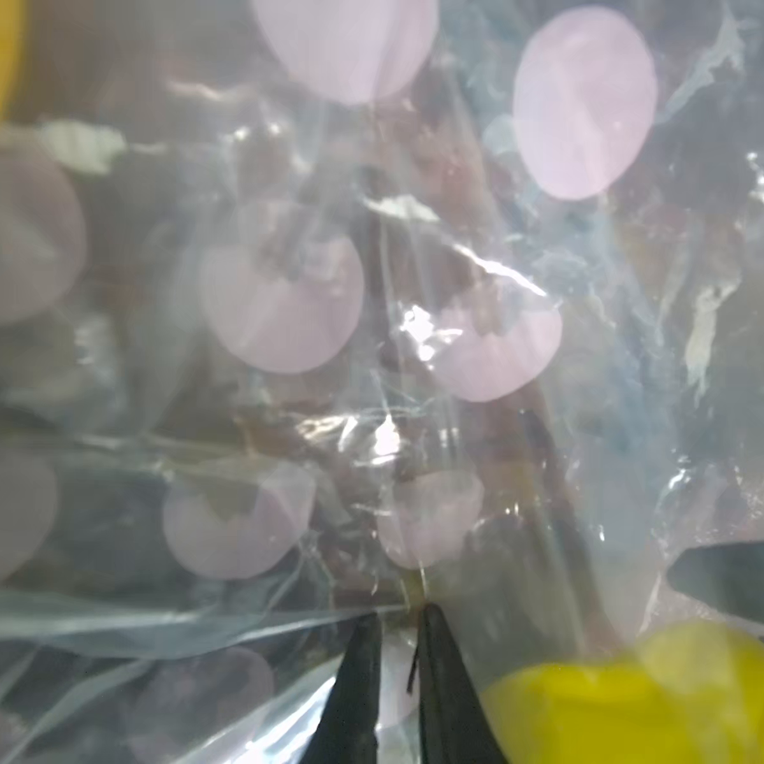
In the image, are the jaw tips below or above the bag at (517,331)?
In the image, the jaw tips are below the bag at (517,331).
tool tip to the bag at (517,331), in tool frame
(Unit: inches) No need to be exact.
About 1 inch right, 2 inches up and 1 inch forward.
